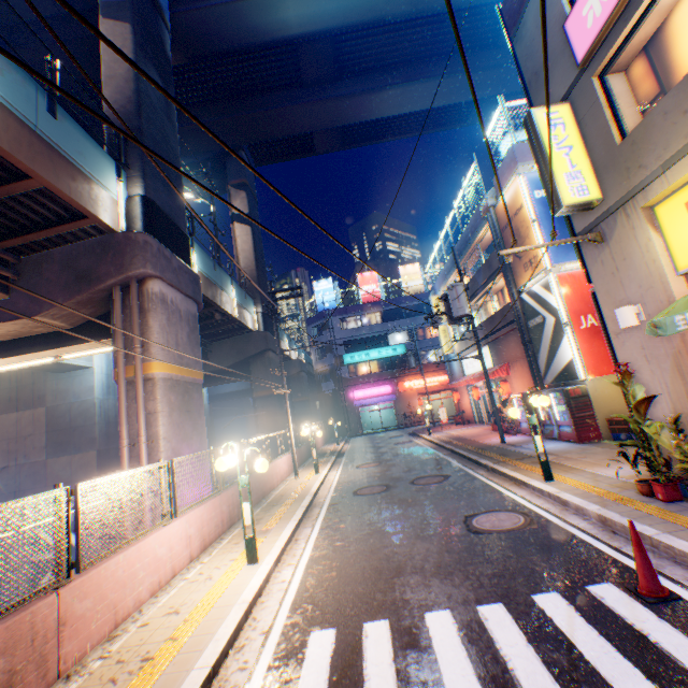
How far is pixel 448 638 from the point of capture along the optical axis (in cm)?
409

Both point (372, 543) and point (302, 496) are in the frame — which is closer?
point (372, 543)

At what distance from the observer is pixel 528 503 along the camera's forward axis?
8094mm

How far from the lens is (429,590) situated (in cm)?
517

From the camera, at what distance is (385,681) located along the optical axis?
11.9 ft

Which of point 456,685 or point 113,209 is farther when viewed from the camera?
point 113,209

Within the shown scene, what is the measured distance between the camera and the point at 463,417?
29984 mm

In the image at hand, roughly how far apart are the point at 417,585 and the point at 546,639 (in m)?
1.98

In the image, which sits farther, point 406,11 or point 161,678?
point 406,11

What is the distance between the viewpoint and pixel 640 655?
338cm

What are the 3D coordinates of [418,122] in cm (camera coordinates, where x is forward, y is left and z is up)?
(3006, -653, 1940)

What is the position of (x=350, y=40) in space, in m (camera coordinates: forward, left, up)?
(22.30, -0.45, 19.68)

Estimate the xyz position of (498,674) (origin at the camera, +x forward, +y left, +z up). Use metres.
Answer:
(3.45, -1.55, -3.31)

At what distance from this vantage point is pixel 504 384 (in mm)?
19000

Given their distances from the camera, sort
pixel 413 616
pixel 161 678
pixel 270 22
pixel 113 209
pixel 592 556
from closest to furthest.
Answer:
pixel 161 678, pixel 413 616, pixel 592 556, pixel 113 209, pixel 270 22

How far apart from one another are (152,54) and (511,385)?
75.6 feet

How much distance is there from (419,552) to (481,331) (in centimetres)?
1830

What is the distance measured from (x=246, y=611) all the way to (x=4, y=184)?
10992mm

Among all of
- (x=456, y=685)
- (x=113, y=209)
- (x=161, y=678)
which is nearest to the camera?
(x=456, y=685)

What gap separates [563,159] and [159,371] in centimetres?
1195

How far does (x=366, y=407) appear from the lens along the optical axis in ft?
147

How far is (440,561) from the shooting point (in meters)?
6.02

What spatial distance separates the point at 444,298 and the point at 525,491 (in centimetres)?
1087
